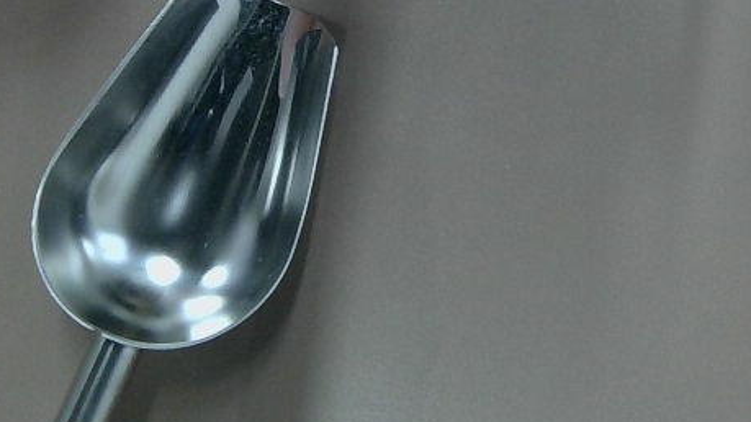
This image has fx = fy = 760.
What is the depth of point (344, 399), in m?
0.315
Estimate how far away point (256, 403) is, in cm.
31.5
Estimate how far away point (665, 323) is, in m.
0.317
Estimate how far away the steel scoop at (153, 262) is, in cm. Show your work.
Real span: about 9.1 cm
Edges: (42, 180), (238, 325)
Apparent span = sqrt((238 - 42)^2 + (325 - 180)^2) = 244 px
Depth = focal length * real span / apparent span = 760 * 9.1 / 244 = 28.3 cm
